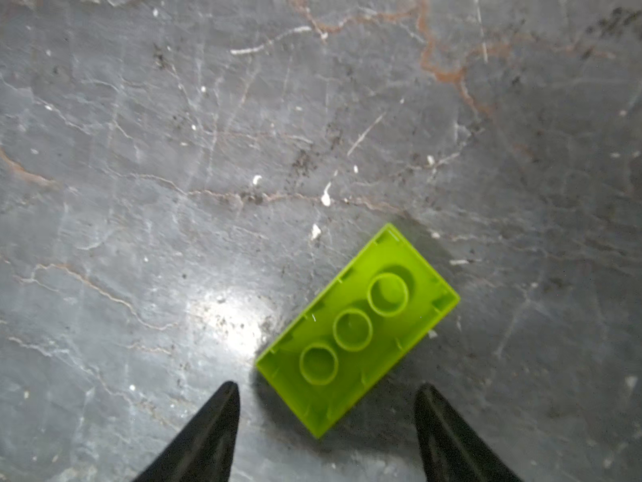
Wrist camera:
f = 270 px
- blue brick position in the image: No blue brick visible.
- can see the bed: No.
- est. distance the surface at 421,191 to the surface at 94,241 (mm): 135
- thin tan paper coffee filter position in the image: No thin tan paper coffee filter visible.
